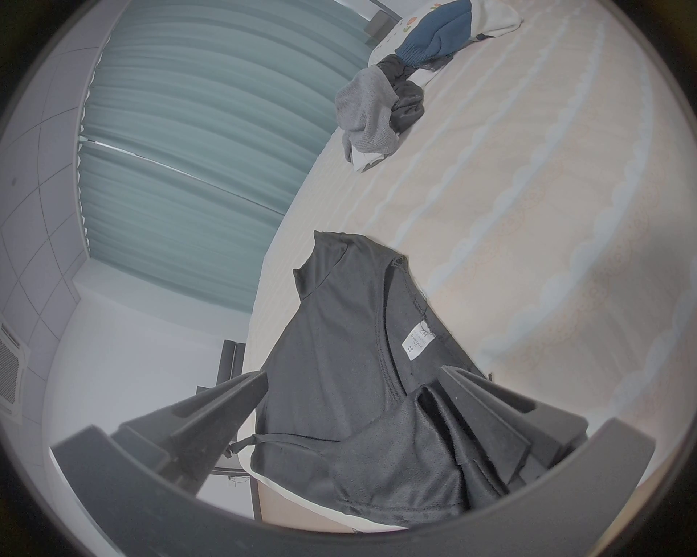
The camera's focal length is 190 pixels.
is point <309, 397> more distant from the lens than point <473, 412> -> yes
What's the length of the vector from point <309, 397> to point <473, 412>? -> ~26.0 cm
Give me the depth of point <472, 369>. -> Roughly 10.8 cm from the viewpoint.
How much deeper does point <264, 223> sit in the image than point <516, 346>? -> Around 153.0 cm deeper.
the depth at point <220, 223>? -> It's roughly 153.7 cm from the lens.
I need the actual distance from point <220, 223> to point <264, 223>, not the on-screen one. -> That's roughly 44.2 cm.
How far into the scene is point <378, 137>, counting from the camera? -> Point <378, 137> sits about 26.2 cm away.
